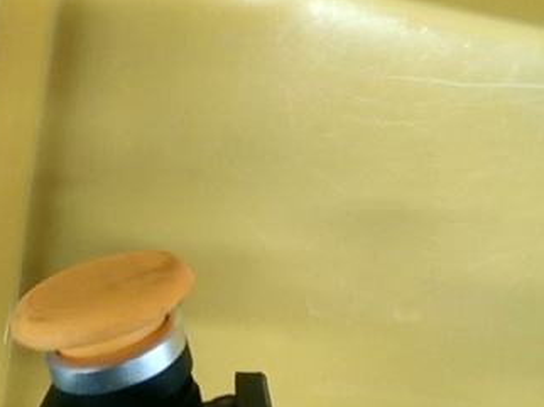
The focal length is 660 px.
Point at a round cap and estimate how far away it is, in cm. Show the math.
Pixel: (93, 311)
Edges: (13, 337), (193, 282)
Span in the image = sqrt((193 - 13)^2 + (337 - 282)^2) = 188 px
Actual span: about 3.7 cm
Distance = focal length * actual span / span in the image = 660 * 3.7 / 188 = 13.0 cm
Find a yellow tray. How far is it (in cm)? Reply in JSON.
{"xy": [428, 139], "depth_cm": 22.1}
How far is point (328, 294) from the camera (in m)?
0.237
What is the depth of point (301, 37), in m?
0.215
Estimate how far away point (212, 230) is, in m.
0.233
